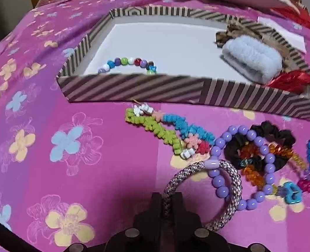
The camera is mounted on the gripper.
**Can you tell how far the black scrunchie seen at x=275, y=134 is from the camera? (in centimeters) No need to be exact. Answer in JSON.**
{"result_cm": 15}

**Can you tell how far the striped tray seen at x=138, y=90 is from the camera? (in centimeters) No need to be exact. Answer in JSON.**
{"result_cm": 17}

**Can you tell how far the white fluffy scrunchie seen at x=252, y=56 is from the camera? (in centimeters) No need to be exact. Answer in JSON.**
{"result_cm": 19}

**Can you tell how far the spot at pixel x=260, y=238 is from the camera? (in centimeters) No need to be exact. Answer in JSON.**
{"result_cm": 10}

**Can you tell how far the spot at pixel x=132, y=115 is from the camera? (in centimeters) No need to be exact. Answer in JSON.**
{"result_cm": 17}

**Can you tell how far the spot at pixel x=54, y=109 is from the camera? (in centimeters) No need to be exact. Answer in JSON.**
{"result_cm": 19}

